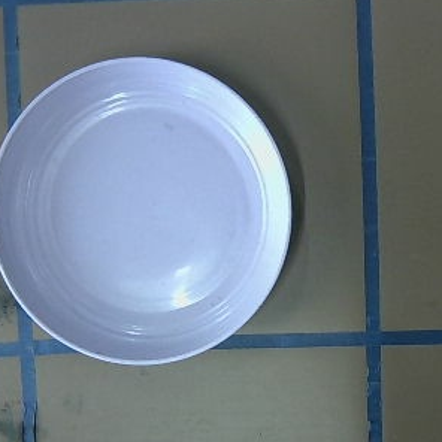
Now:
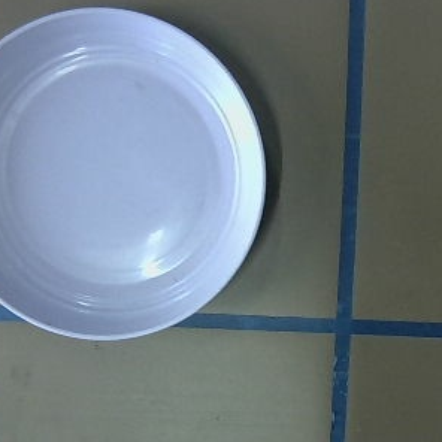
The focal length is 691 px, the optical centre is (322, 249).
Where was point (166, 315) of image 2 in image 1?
[206, 338]
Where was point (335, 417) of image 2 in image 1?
[371, 426]
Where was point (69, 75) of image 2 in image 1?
[104, 121]
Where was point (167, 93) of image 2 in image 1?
[195, 131]
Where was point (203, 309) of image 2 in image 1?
[241, 330]
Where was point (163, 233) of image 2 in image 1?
[199, 261]
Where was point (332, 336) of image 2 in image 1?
[363, 349]
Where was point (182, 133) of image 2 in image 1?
[211, 167]
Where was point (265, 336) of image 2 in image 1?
[299, 352]
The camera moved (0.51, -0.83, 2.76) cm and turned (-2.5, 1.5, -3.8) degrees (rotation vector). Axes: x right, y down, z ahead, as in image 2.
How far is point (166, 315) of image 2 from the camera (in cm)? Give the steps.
In image 1: (206, 338)
Lens distortion: small
Without the rotation = (206, 338) rotated by (2.5, -1.5, 3.8) degrees = (183, 299)
Disparity in x = 183 - 166 = 17 px
Pixels from centre = 183 - 322 = -139 px
Depth = (focal length * move right - pixels from centre * move ahead) / disparity = (691 * 0.51 - (-139) * 2.76) / 17 = (352.41 - (-383.64)) / 17 = 736.05 / 17 = 43.3 cm
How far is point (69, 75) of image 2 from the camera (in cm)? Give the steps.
In image 1: (104, 121)
Lens distortion: small
Without the rotation = (104, 121) rotated by (2.5, -1.5, 3.8) degrees = (92, 73)
Disparity in x = 92 - 69 = 23 px
Pixels from centre = 92 - 322 = -230 px
Depth = (focal length * move right - pixels from centre * move ahead) / disparity = (691 * 0.51 - (-230) * 2.76) / 23 = (352.41 - (-634.8)) / 23 = 987.21 / 23 = 42.9 cm
